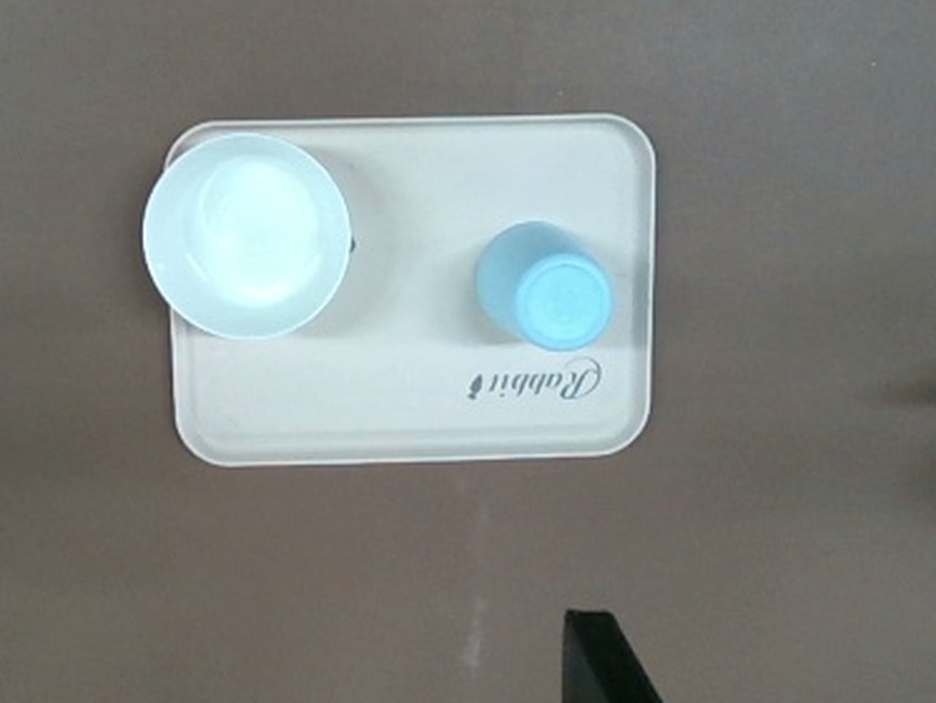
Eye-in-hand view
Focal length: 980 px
the light blue cup seen at (543, 289) offset from gripper (L/R) = Right by 12.1 cm
the light blue cup seen at (543, 289) forward distance from tips along the approach axis = 37.6 cm
